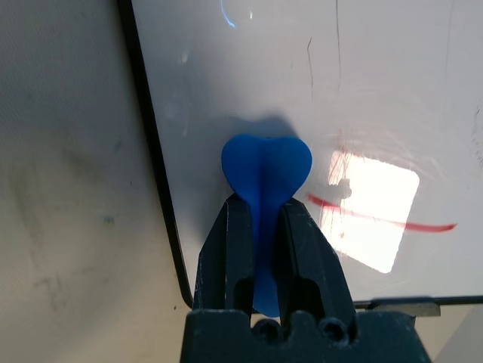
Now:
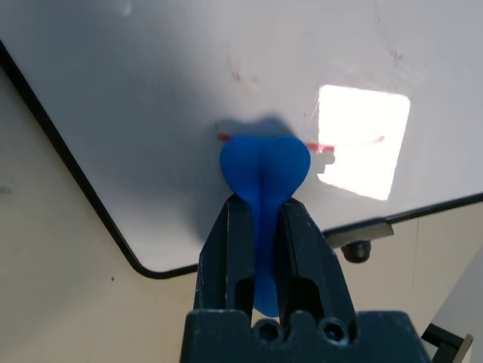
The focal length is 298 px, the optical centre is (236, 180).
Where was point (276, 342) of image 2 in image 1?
on the gripper
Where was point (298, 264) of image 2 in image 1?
on the gripper
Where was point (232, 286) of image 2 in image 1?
on the gripper
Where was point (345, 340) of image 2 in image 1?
on the gripper
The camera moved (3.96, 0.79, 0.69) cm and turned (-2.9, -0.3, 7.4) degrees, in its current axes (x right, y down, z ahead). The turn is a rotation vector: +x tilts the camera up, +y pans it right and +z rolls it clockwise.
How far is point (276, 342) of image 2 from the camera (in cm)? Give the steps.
In image 1: it moves with the camera, so can't triangulate
Depth ≈ 6.2 cm
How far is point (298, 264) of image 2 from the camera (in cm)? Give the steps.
In image 1: it moves with the camera, so can't triangulate
Depth ≈ 8.4 cm
